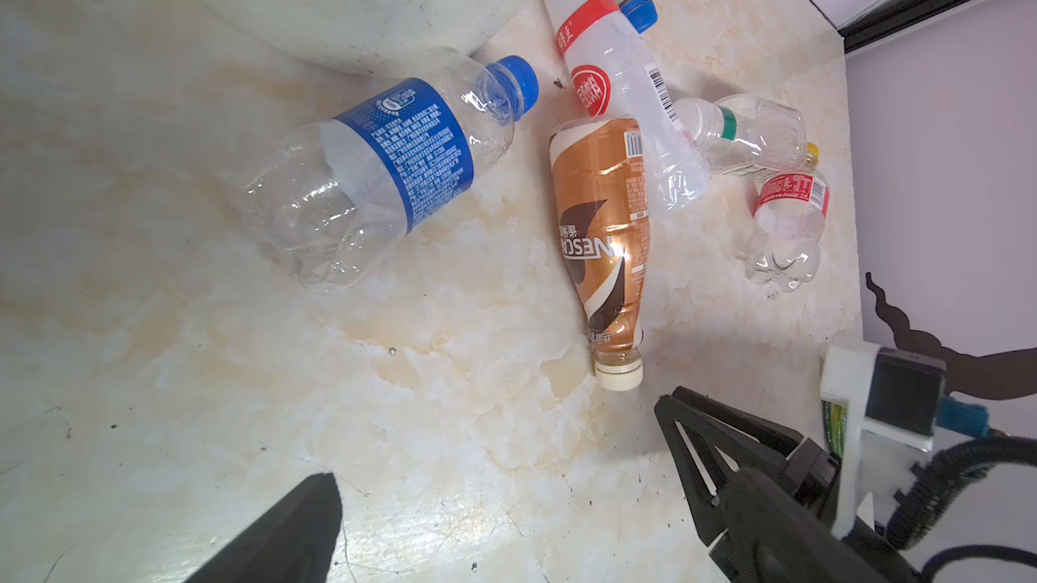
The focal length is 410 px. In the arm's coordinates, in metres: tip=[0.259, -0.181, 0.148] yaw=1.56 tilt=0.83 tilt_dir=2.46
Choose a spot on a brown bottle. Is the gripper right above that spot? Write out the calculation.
Brown bottle: pixel (594, 150)
Where the gripper would land: (371, 408)
Offset right in the picture ~ 0.106 m
Offset up in the picture ~ 0.133 m
Picture right, in the arm's axes = (cos(yaw), sin(yaw)) = (cos(1.56), sin(1.56)) = (0.011, 1.000)
Picture up, in the arm's axes = (-sin(yaw), cos(yaw)) = (-1.000, 0.011)
Move = offset right * picture right + offset up * picture up = 0.106 * (0.011, 1.000) + 0.133 * (-1.000, 0.011) = (-0.132, 0.107) m
Target = tip + move = (0.259, -0.181) + (-0.132, 0.107) = (0.127, -0.074) m
Distance to move = sqrt((-0.132)**2 + 0.107**2) = 0.170 m
Lined up (within 0.02 m)? 0.170 >= 0.02, so no
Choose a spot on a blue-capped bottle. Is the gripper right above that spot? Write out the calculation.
Blue-capped bottle: pixel (370, 170)
Where the gripper would land: (371, 408)
Offset right in the picture ~ -0.020 m
Offset up in the picture ~ 0.094 m
Picture right, in the arm's axes = (cos(yaw), sin(yaw)) = (cos(1.56), sin(1.56)) = (0.011, 1.000)
Picture up, in the arm's axes = (-sin(yaw), cos(yaw)) = (-1.000, 0.011)
Move = offset right * picture right + offset up * picture up = -0.020 * (0.011, 1.000) + 0.094 * (-1.000, 0.011) = (-0.094, -0.019) m
Target = tip + move = (0.259, -0.181) + (-0.094, -0.019) = (0.165, -0.200) m
Distance to move = sqrt((-0.094)**2 + (-0.019)**2) = 0.096 m
Lined up (within 0.02 m)? 0.096 >= 0.02, so no
